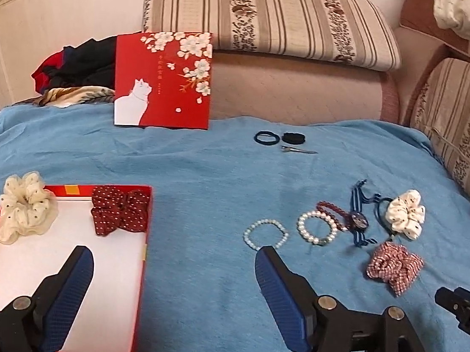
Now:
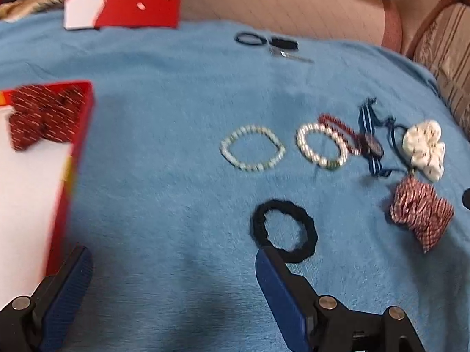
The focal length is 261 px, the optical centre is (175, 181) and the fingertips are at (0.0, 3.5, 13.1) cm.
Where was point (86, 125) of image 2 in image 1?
[150, 220]
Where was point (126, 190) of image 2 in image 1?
[181, 267]
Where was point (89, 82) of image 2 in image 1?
[150, 187]
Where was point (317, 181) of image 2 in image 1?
[311, 255]
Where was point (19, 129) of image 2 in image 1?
[101, 220]
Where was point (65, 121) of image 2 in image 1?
[135, 217]
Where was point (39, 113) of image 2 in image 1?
[116, 210]
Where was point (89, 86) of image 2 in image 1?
[150, 190]
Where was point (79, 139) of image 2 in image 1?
[147, 230]
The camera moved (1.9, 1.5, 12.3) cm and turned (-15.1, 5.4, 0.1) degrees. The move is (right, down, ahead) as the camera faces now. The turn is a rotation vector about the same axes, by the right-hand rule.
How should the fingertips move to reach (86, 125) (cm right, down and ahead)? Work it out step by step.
In image 1: (150, 220)
Lens distortion: too large to triangulate
Estimated depth ≈ 25.0 cm
Right of the camera ≈ -9.1 cm
Down from the camera ≈ -5.7 cm
Offset = (right, down, depth) - fingertips = (-9.1, -5.7, 25.0) - (0.0, 3.5, 13.1) = (-9.1, -9.2, 11.9) cm
Between the fingers? no
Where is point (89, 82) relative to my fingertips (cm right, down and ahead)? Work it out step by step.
In image 1: (150, 187)
Lens distortion: too large to triangulate
Estimated depth ≈ 26.2 cm
Right of the camera ≈ -9.5 cm
Down from the camera ≈ -10.9 cm
Offset = (right, down, depth) - fingertips = (-9.5, -10.9, 26.2) - (0.0, 3.5, 13.1) = (-9.5, -14.4, 13.1) cm
Between the fingers? no
